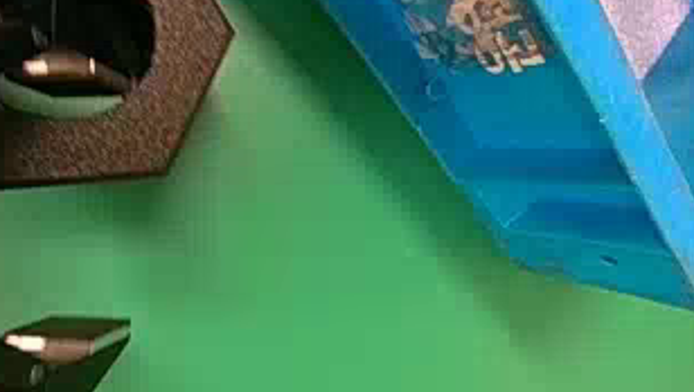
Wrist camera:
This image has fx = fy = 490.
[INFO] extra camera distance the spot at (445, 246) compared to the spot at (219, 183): 0.053 m
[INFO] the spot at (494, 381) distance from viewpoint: 0.277 m
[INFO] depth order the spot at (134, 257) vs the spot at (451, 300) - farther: the spot at (451, 300)
